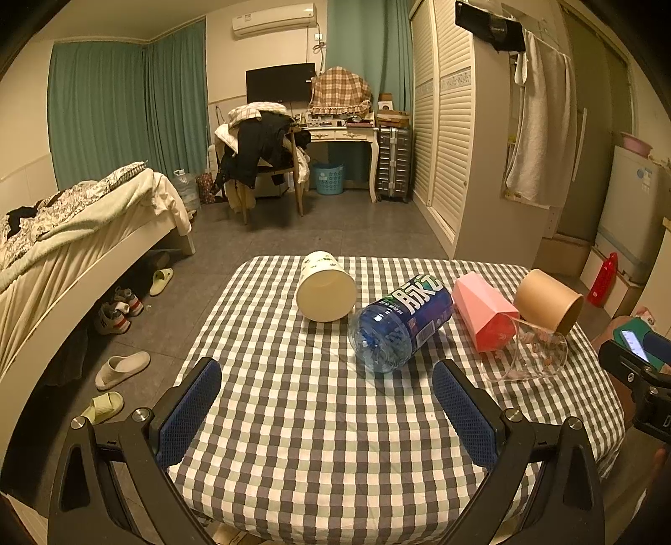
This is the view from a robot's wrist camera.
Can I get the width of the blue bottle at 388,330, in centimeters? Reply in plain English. For the blue bottle at 388,330, the width is 5.9 centimeters.
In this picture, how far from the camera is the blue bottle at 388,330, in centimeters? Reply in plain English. The blue bottle at 388,330 lies at roughly 22.6 centimeters from the camera.
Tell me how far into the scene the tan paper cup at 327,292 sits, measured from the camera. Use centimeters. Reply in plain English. Relative to the camera, the tan paper cup at 327,292 sits at a depth of 29.8 centimeters.
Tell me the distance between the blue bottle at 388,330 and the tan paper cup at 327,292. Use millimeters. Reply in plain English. The estimated distance from the tan paper cup at 327,292 to the blue bottle at 388,330 is 96 millimeters.
